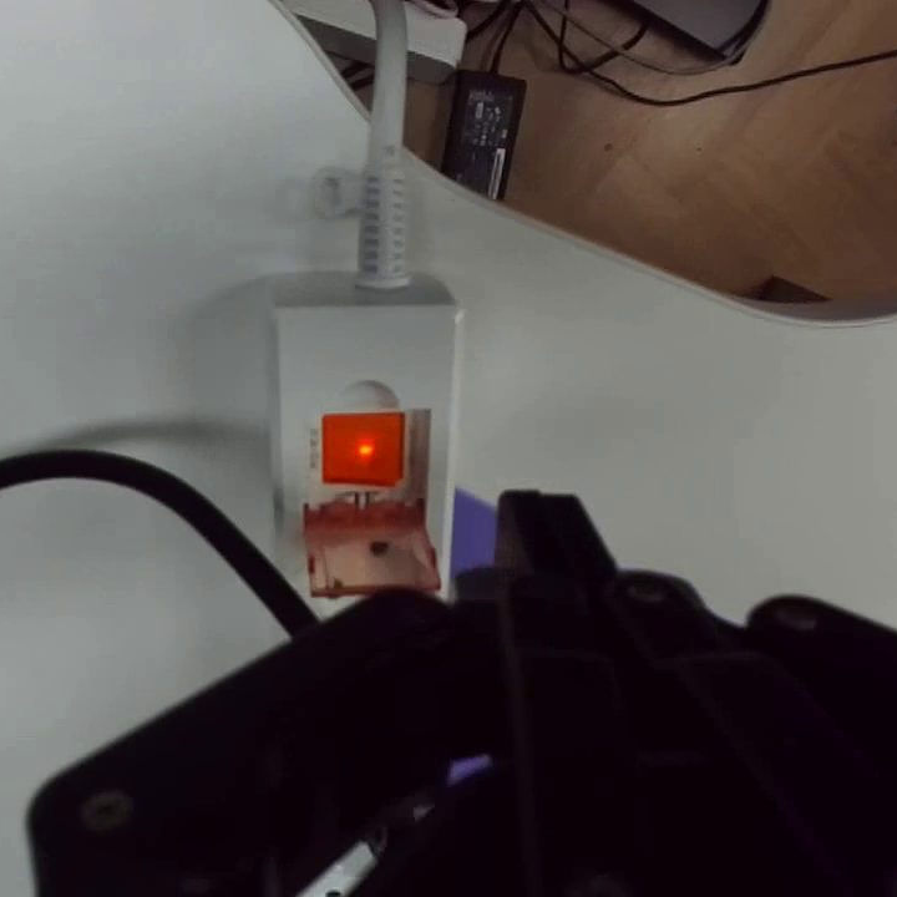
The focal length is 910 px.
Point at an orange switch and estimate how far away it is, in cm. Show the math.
Position in the image: (360, 437)
Edges: (323, 449), (404, 449)
Apparent size = 404 - 323 = 81 px
True size ≈ 2.1 cm
Distance from the camera = focal length × true size / apparent size = 910 × 2.1 / 81 = 23.6 cm
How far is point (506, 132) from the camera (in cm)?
97.6
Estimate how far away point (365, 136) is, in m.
0.24
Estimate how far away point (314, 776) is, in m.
0.10
